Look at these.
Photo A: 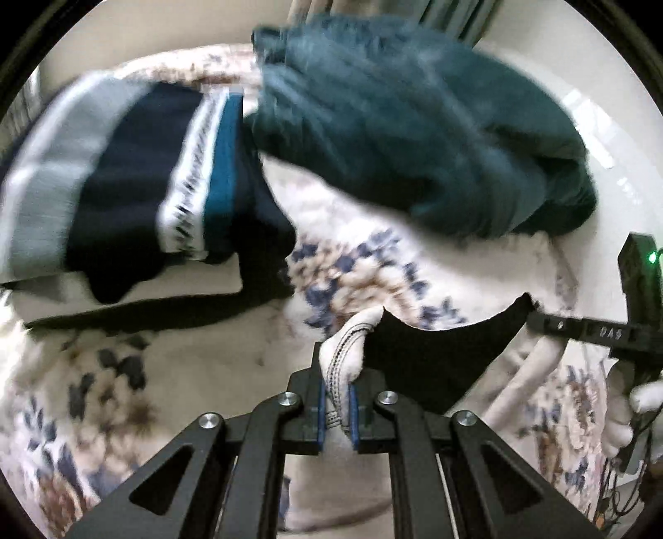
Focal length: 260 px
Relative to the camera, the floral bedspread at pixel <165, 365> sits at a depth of 15.8 cm.
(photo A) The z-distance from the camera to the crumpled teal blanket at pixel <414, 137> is 30.5 cm.
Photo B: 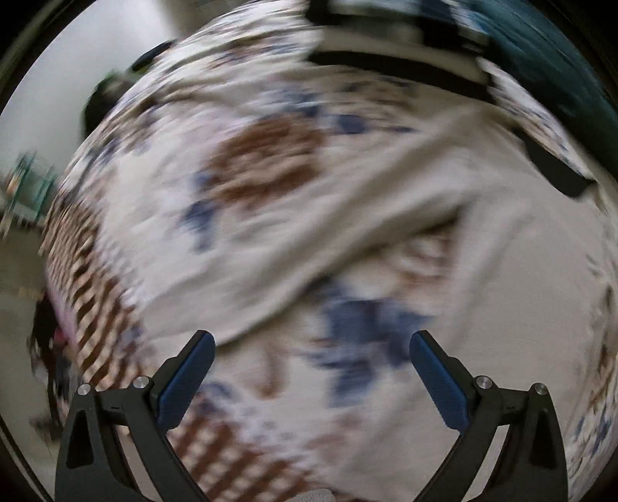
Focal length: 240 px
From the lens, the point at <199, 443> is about 18.8 cm away.
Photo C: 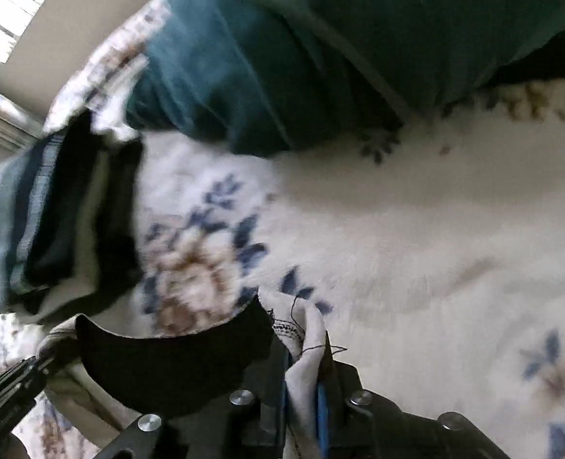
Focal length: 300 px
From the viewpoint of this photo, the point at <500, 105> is 17.8 cm away.
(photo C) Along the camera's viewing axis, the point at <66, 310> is 26.9 cm out.
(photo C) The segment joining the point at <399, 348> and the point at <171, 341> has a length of 13.2 cm.
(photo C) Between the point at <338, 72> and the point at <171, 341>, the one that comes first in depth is the point at <171, 341>.
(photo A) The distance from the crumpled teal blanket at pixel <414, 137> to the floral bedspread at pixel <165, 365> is 38.9 cm.
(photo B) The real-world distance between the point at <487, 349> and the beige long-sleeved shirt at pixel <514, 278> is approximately 8.6 cm.
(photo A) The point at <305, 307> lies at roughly 22.3 cm from the camera.
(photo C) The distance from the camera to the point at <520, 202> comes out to 15.2 cm.
